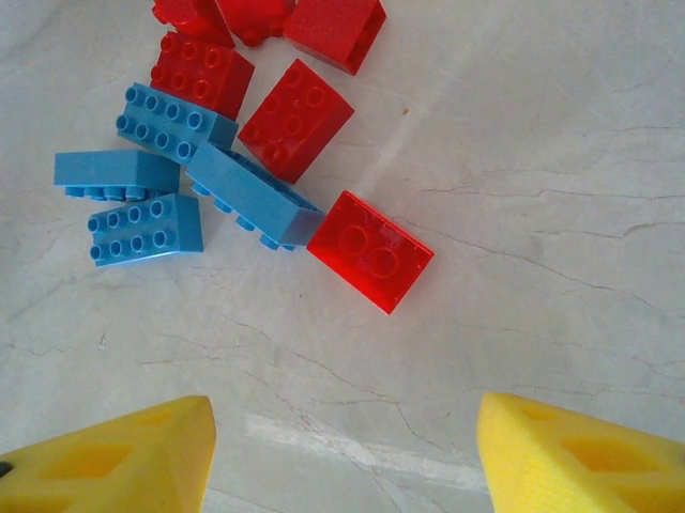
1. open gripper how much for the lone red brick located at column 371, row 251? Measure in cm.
approx. 3cm
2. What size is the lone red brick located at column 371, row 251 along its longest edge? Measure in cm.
approx. 5cm
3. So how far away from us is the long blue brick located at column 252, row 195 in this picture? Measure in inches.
approx. 7in
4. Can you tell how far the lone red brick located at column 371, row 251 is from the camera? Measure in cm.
approx. 18cm
